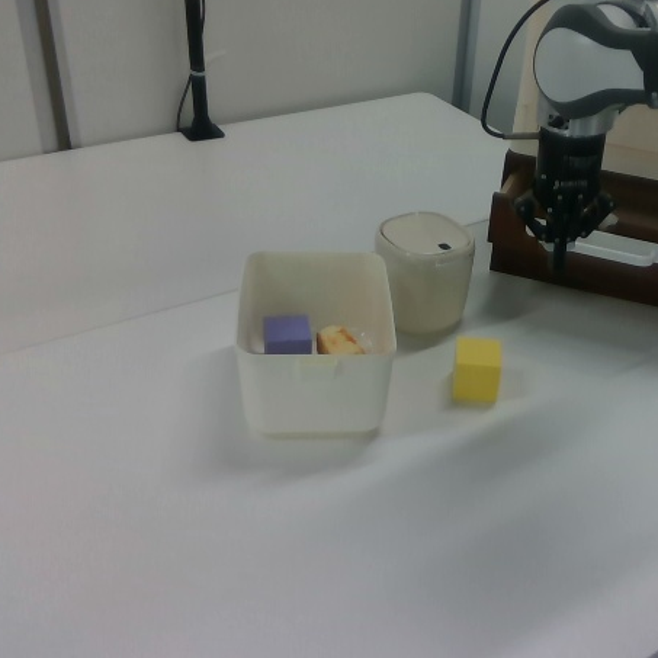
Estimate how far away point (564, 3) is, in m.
0.893
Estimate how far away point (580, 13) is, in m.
0.792
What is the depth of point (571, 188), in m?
1.016
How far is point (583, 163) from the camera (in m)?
0.973
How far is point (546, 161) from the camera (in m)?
0.987
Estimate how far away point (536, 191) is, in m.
1.011
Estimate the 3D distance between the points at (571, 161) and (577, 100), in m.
0.166
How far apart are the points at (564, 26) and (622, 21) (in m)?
0.053
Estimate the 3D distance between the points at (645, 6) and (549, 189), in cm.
24.4
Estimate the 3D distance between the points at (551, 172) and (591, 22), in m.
0.230
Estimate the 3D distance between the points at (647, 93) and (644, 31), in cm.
5.3
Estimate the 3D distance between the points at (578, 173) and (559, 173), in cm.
2.1
